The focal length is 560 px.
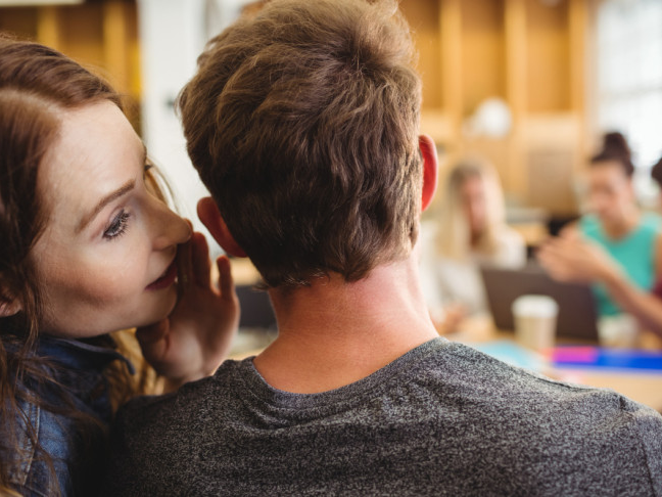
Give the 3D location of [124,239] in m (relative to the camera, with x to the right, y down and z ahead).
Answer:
(-0.30, -0.01, 0.81)

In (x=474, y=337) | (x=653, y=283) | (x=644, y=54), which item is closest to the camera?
(x=474, y=337)

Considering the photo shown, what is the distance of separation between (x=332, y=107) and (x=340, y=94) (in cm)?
2

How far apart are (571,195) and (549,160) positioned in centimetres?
54

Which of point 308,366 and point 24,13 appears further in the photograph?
point 24,13

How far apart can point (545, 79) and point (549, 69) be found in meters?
0.14

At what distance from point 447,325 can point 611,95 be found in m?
6.03

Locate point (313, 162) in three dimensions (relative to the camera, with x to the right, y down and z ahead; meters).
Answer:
(-0.02, -0.11, 0.68)

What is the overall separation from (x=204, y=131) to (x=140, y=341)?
488 millimetres

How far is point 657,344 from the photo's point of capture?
7.47 feet

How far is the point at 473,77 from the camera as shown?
25.3 ft

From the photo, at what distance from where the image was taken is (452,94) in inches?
293

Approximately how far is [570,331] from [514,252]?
1271 mm

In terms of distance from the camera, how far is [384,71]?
729 millimetres

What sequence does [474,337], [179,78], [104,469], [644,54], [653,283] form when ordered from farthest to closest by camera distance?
1. [644,54]
2. [179,78]
3. [653,283]
4. [474,337]
5. [104,469]

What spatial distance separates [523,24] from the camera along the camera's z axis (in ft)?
24.5

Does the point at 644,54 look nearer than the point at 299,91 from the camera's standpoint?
No

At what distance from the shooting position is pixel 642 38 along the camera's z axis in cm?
656

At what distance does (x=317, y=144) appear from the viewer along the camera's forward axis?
674 mm

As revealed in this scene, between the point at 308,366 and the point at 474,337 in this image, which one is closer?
the point at 308,366

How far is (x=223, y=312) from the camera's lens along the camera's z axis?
1092mm

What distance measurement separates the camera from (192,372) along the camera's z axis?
43.0 inches

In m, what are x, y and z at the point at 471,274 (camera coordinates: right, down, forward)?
(0.87, 0.16, 3.46)
